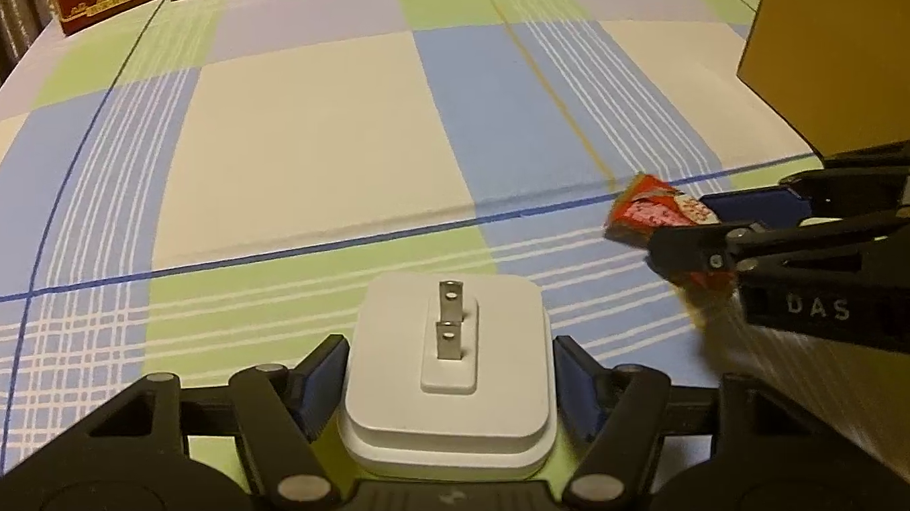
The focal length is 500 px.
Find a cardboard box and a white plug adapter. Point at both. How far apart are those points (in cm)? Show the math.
Cardboard box: at (857, 47), depth ≈ 20.9 cm
White plug adapter: at (451, 362), depth ≈ 12.9 cm
Difference in the image plane ≈ 27.6 cm
Depth difference = 20.9 - 12.9 = 8.0 cm
Total distance = √(difference in the image plane² + depth difference²) = √(27.6² + 8.0²) = 28.7 cm
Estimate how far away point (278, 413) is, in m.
0.081
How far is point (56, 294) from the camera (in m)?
0.175
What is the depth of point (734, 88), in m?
0.308
